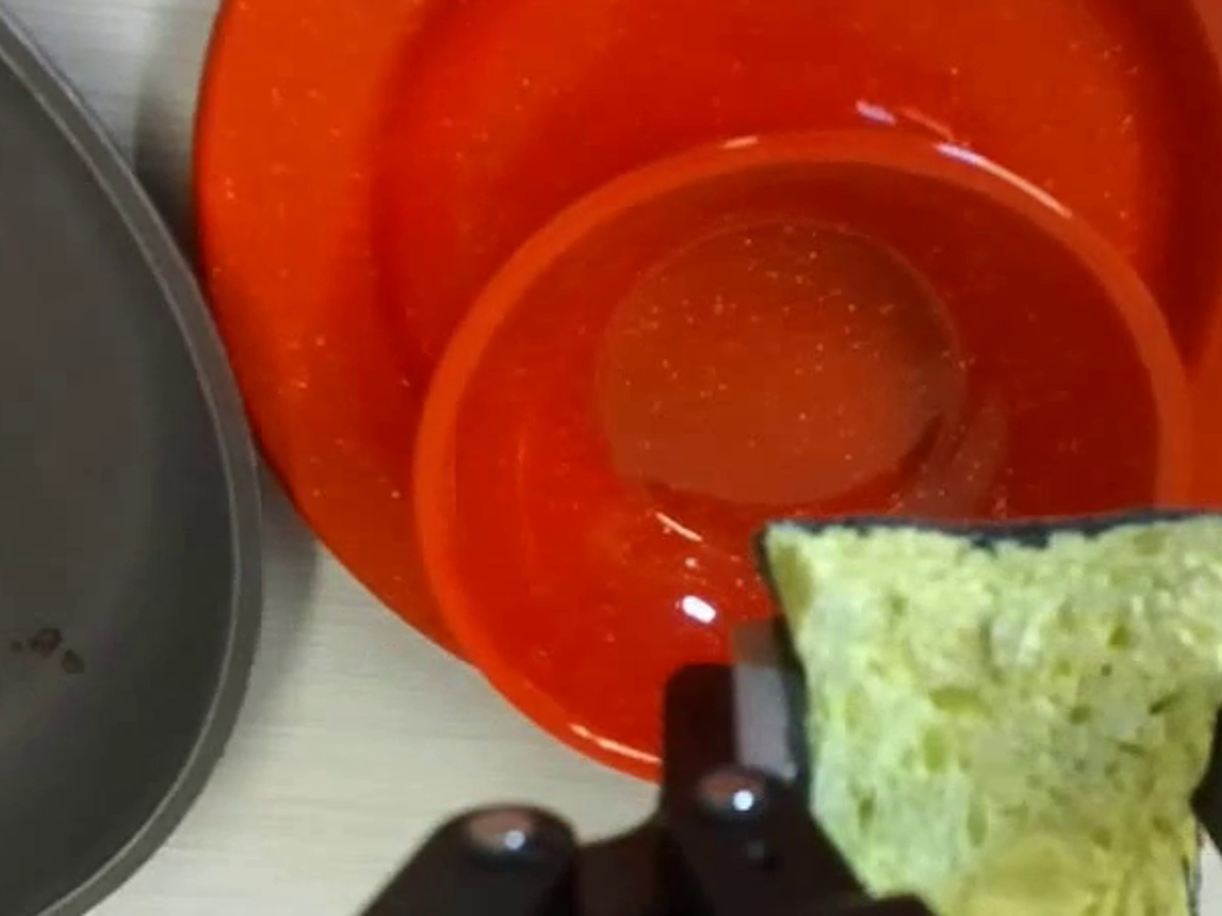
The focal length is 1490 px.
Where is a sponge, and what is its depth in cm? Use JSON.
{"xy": [1016, 655], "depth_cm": 15.5}
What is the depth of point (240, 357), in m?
0.337
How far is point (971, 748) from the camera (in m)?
0.156
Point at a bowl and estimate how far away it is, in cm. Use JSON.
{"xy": [819, 327], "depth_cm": 34.8}
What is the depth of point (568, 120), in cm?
32.6
